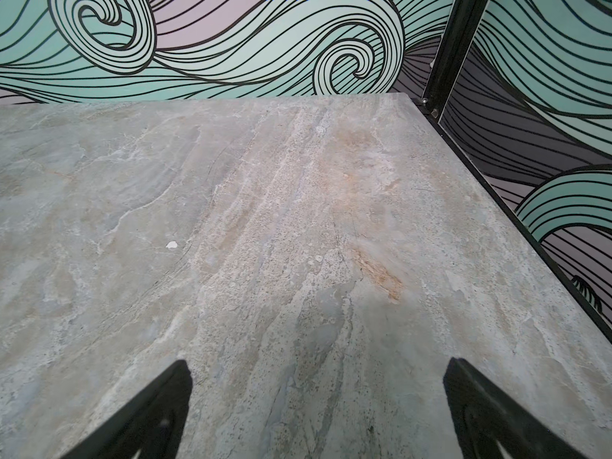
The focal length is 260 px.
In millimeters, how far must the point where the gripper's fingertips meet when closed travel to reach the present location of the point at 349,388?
79

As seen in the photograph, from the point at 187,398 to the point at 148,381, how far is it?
0.281ft

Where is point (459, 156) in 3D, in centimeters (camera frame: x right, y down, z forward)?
(19.6, -8.8, 31.9)

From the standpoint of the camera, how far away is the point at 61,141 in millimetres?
310

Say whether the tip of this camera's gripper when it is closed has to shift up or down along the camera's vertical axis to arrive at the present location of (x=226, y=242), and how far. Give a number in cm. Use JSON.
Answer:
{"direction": "up", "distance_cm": 3.9}

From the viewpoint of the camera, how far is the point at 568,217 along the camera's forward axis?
0.258 meters

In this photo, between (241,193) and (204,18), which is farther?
(204,18)

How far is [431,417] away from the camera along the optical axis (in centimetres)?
14.8

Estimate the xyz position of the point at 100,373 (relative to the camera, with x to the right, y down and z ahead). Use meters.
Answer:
(-0.124, 0.081, 0.163)

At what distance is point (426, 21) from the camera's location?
1.209 feet

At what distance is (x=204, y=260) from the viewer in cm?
21.3

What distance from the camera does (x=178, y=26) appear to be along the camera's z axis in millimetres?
346

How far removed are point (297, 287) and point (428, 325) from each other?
0.098 meters

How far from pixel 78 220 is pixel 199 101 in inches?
8.77

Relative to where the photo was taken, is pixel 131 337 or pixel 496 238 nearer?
pixel 131 337

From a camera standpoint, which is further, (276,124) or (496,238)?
(276,124)

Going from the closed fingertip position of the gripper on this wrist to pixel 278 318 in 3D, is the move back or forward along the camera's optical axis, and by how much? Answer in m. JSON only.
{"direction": "forward", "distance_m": 0.089}

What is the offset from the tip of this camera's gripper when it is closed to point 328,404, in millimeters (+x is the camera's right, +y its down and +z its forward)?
(10, 47, 58)

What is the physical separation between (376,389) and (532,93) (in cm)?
34.6

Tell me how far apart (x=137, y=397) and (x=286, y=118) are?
1.107 ft

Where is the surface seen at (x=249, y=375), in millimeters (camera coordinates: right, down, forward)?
(-34, 84, 162)

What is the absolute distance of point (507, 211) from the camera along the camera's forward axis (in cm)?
26.0

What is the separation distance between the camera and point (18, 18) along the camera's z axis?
0.325 meters

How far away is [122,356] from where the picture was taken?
0.554ft

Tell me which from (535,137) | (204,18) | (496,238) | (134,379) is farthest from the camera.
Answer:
(204,18)

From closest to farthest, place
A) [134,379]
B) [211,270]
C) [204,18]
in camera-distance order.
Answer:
[134,379]
[211,270]
[204,18]

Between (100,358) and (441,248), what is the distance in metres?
0.261
